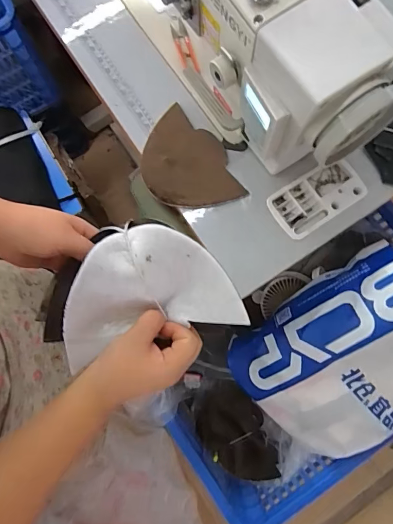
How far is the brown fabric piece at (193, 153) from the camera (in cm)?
62.6
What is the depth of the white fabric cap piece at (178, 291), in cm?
39.0
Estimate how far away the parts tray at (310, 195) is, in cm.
61.8
